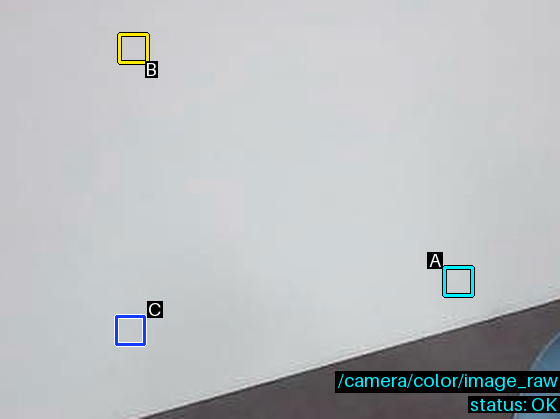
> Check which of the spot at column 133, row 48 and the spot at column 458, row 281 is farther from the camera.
The spot at column 458, row 281.
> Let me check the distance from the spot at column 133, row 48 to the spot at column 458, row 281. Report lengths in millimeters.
419 millimeters.
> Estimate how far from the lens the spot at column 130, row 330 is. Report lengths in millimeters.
882 millimeters.
